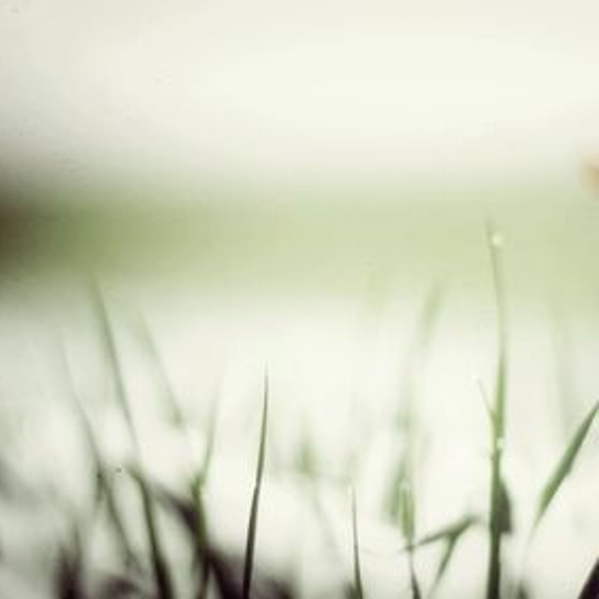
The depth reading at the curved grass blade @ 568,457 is 31.9 centimetres.
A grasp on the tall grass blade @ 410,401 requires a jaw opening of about 0.4 centimetres.
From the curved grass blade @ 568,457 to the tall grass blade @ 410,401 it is 9.6 centimetres.
